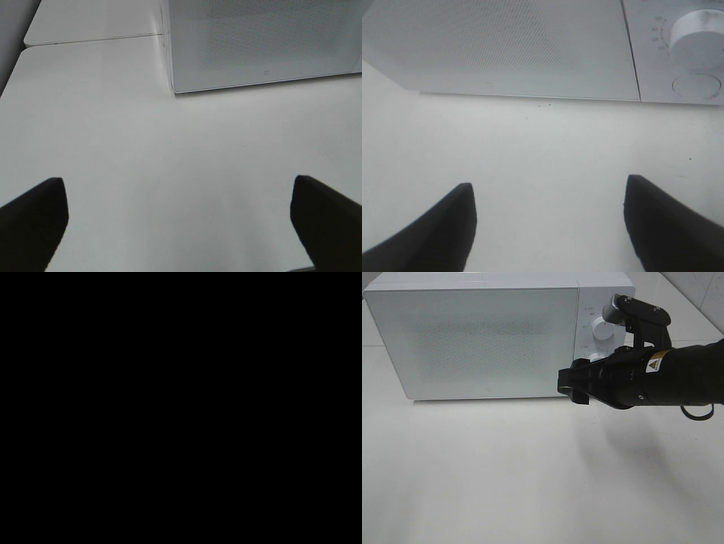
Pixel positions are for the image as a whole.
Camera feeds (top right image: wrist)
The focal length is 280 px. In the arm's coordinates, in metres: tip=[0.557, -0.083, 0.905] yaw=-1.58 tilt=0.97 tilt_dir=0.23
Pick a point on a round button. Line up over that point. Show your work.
Round button: pixel (697, 86)
Where the gripper would land: (597, 251)
Error right in the picture ~ 0.099 m
Error up in the picture ~ 0.107 m
Picture right, in the arm's axes = (cos(yaw), sin(yaw)) = (cos(-1.58), sin(-1.58)) = (-0.009, -1.000)
Picture up, in the arm's axes = (-sin(yaw), cos(yaw)) = (1.000, -0.009)
Move = error right * picture right + error up * picture up = 0.099 * (-0.009, -1.000) + 0.107 * (1.000, -0.009) = (0.106, -0.100) m
Goal = tip + move = (0.557, -0.083) + (0.106, -0.100) = (0.663, -0.183) m
Distance to move = sqrt(0.106**2 + (-0.100)**2) = 0.146 m
Already lined up (within 0.02 m)? 0.146 >= 0.02, so no
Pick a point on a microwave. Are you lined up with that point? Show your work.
Microwave: pixel (503, 46)
Where the gripper would land: (597, 251)
Error right in the picture ~ -0.049 m
Error up in the picture ~ 0.154 m
Picture right, in the arm's axes = (cos(yaw), sin(yaw)) = (cos(-1.58), sin(-1.58)) = (-0.009, -1.000)
Picture up, in the arm's axes = (-sin(yaw), cos(yaw)) = (1.000, -0.009)
Move = error right * picture right + error up * picture up = -0.049 * (-0.009, -1.000) + 0.154 * (1.000, -0.009) = (0.154, 0.048) m
Goal = tip + move = (0.557, -0.083) + (0.154, 0.048) = (0.711, -0.035) m
Distance to move = sqrt(0.154**2 + 0.048**2) = 0.161 m
Lined up (within 0.02 m)? 0.161 >= 0.02, so no
